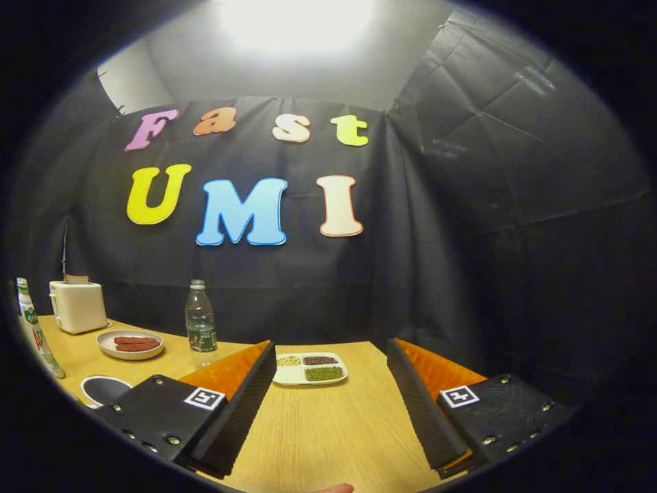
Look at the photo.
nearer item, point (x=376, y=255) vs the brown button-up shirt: Brown button-up shirt not visible
white divided tray pixel: (x=309, y=368)
